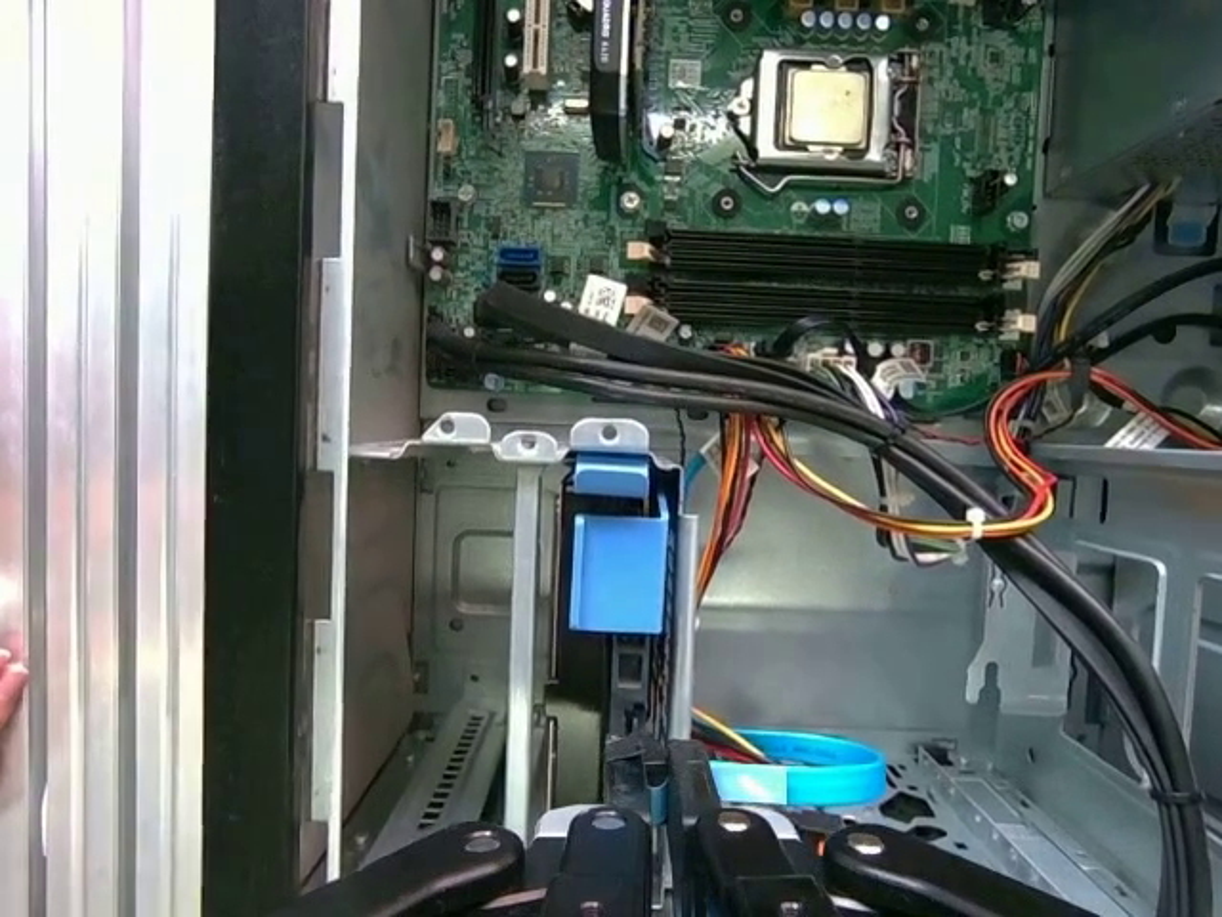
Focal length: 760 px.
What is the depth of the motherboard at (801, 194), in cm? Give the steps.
Physical size ≈ 24.5 cm
Opposite edges: (433, 174), (1033, 208)
Size in the image = √((1033 - 433)² + (208 - 174)²) = 601 px
Depth = focal length · physical size / size in the image = 760 · 24.5 / 601 = 31.0 cm
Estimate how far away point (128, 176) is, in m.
0.32
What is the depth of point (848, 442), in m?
0.32
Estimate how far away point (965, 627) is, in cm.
32.9
